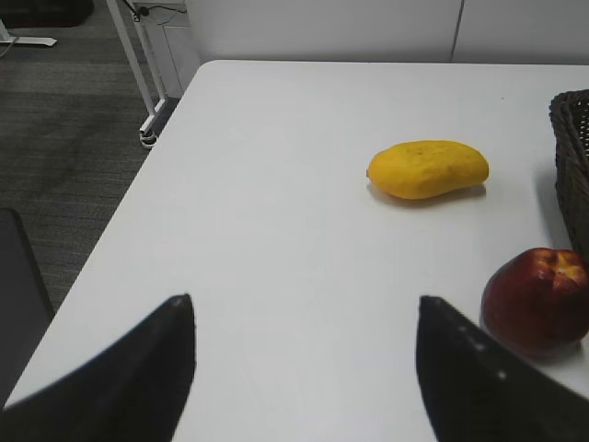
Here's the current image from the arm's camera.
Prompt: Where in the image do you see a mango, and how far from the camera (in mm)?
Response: (429, 169), 442 mm

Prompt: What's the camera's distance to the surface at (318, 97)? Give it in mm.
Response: 625 mm

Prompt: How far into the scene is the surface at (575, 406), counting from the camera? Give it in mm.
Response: 70 mm

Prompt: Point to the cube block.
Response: no cube block in this image

